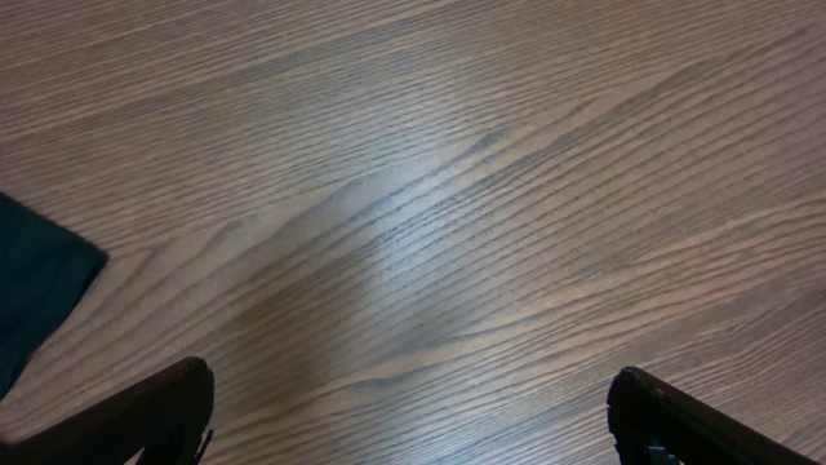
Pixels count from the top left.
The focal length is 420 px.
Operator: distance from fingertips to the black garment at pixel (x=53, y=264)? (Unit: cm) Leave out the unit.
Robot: 26.6
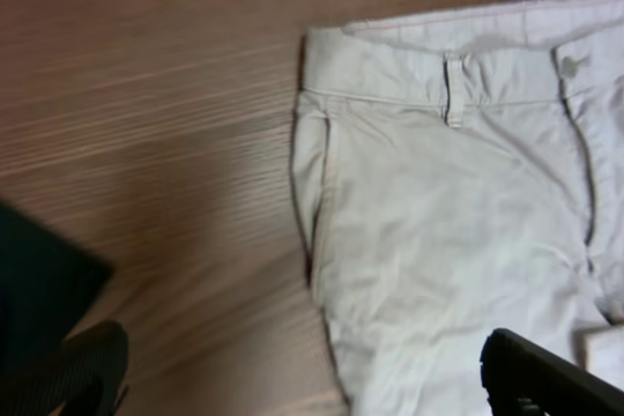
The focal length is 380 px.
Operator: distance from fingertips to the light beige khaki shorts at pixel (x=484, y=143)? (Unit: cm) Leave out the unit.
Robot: 26.6
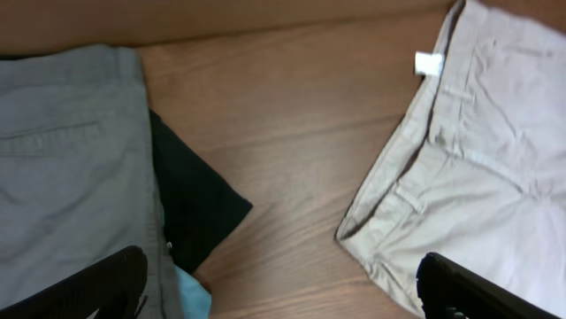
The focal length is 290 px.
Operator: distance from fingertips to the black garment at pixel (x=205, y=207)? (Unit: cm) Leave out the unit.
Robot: 30.5
